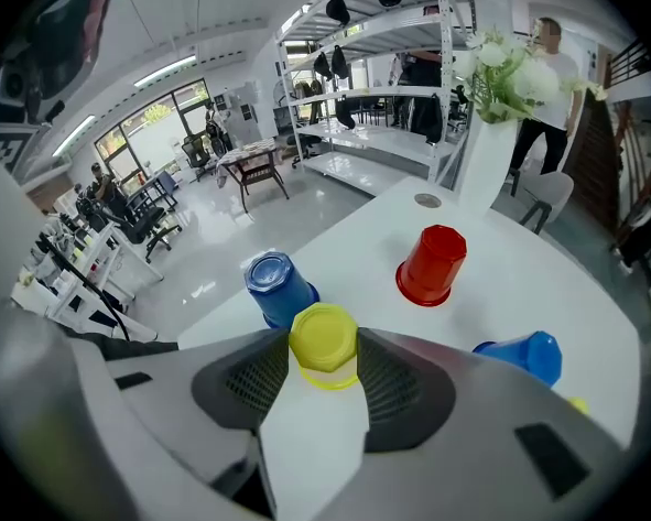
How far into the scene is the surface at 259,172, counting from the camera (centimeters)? The estimated depth of the surface at 259,172 from the camera is 183.2 cm.
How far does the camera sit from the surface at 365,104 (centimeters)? The camera is separated from the surface at 365,104 by 258.1 cm.
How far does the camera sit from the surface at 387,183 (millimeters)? The surface at 387,183 has a depth from the camera of 1623 mm.
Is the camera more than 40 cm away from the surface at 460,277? nope
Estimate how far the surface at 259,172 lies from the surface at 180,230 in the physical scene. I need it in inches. The segment joining the surface at 180,230 and the surface at 259,172 has a length of 57.7 in.
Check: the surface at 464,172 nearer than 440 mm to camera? nope
